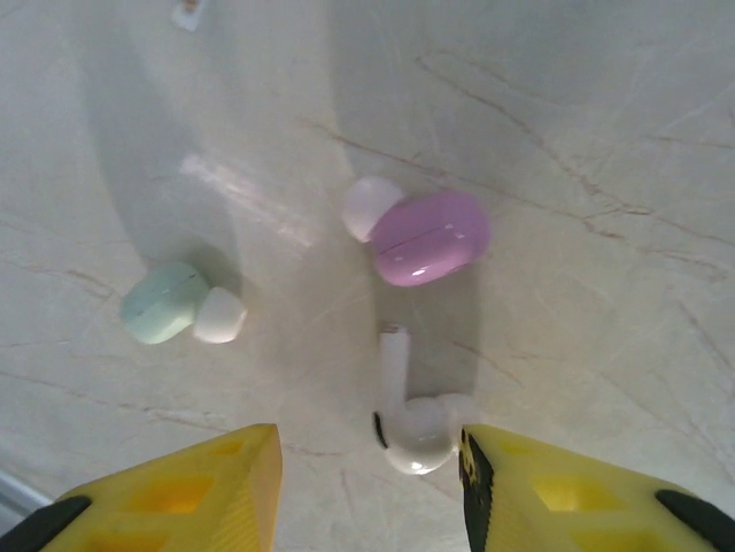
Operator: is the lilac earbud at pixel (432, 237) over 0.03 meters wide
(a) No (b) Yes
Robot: (a) No
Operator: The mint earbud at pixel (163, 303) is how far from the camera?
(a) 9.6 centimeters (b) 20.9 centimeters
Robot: (a) 9.6 centimeters
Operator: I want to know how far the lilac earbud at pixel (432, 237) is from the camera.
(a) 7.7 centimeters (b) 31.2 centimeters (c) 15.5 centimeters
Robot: (a) 7.7 centimeters
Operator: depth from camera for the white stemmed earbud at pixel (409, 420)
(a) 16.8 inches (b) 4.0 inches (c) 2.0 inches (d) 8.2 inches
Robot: (b) 4.0 inches
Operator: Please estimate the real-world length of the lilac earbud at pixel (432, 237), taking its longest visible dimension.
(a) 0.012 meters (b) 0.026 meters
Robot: (b) 0.026 meters
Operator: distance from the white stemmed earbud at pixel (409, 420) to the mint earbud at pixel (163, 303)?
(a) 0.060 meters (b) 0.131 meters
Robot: (a) 0.060 meters
